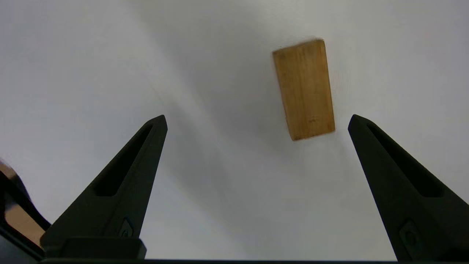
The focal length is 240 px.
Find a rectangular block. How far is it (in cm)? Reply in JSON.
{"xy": [300, 59], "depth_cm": 16.6}
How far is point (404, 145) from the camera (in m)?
0.206
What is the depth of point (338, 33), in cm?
17.4
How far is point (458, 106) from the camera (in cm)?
19.3
